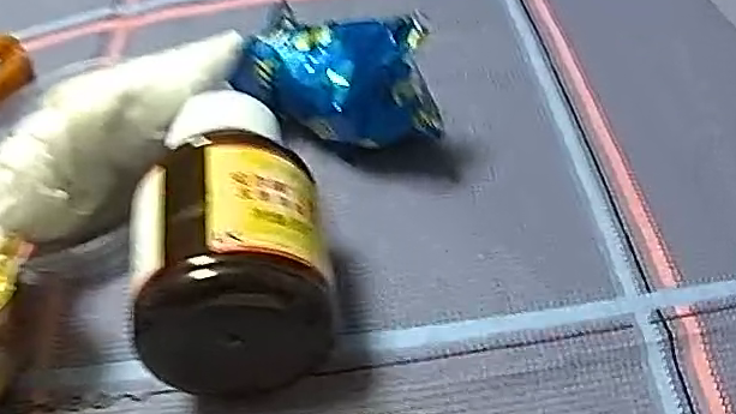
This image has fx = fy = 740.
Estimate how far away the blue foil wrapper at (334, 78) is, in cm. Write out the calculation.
Actual span ≈ 5.3 cm
Edge pixels: (233, 70), (427, 86)
Apparent span = √((427 - 233)² + (86 - 70)²) = 195 px
Distance from the camera = focal length · actual span / apparent span = 740 · 5.3 / 195 = 20.1 cm
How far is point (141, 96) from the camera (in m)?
0.176
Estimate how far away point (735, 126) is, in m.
0.216
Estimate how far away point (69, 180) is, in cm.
17.3
